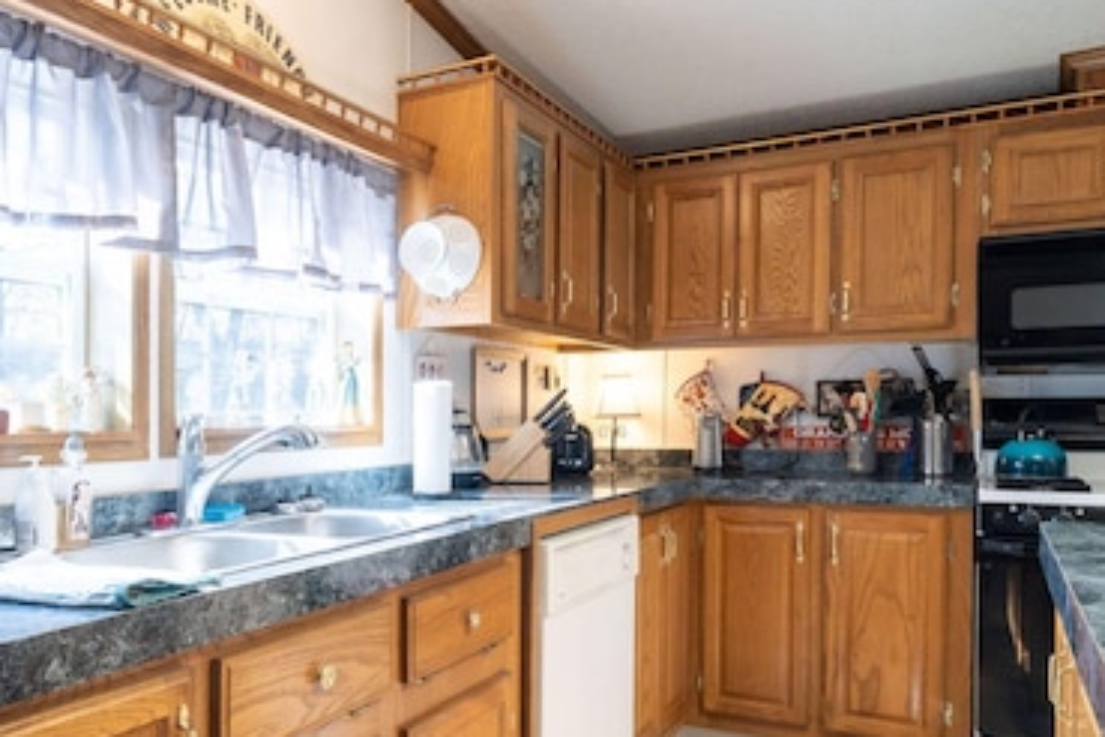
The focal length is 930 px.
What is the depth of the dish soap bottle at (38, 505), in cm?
157.7
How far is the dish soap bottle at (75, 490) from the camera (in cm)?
164.7
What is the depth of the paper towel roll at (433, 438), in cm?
261.1
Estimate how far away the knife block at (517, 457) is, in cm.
290.6
